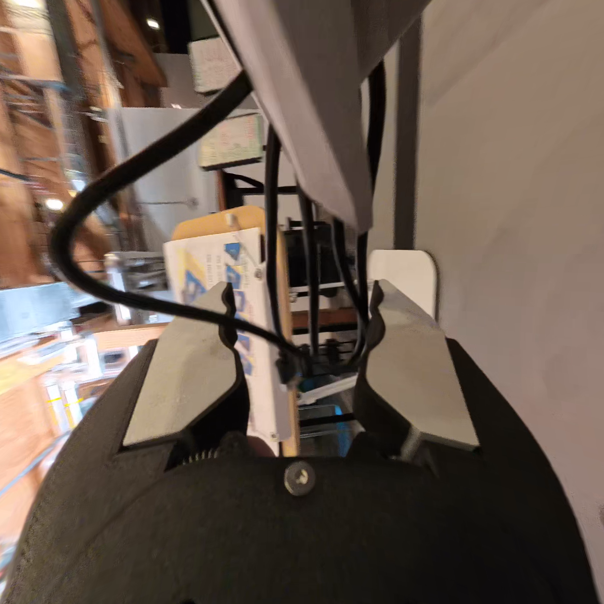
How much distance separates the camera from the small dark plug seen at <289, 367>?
0.141 metres
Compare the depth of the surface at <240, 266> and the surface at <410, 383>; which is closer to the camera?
the surface at <410, 383>
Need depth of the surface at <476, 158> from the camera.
0.197 metres
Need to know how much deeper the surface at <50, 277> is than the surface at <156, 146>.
2.434 metres
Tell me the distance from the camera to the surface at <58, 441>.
2.421 metres
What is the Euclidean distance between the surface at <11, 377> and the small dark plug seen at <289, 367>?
2.791 metres
